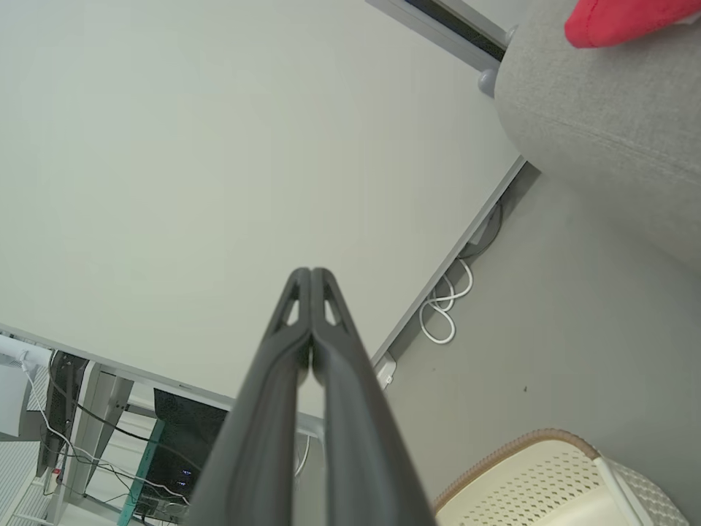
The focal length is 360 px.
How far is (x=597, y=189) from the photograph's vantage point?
0.309 meters

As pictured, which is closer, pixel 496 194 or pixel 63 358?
pixel 496 194

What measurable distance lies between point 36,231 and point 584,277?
3.396ft

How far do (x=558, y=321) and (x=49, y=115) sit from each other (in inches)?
37.63

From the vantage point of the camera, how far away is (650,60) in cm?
22.3

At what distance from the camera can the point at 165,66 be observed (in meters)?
0.574

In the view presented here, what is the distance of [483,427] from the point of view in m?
0.670

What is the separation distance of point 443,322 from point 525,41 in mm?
632

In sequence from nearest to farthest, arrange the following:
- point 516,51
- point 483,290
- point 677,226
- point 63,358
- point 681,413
point 677,226 < point 516,51 < point 681,413 < point 483,290 < point 63,358

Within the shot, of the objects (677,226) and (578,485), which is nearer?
(677,226)

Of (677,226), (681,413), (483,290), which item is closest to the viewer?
(677,226)

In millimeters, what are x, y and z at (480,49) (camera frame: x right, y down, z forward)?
(226, -376, 644)

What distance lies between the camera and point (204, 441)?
178.2 cm

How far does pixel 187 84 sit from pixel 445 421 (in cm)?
81.5

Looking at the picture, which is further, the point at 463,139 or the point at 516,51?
the point at 463,139

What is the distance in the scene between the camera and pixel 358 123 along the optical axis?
0.669 metres

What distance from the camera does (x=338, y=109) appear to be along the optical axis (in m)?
0.651

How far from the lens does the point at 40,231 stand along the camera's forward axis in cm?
67.4

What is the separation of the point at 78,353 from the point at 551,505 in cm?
101.8

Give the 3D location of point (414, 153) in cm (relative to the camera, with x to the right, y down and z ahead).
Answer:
(12.2, -21.4, 71.1)

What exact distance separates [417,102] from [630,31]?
0.479 meters

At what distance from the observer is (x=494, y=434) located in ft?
2.110

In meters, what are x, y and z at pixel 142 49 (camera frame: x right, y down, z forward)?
(-0.349, -0.359, 0.557)
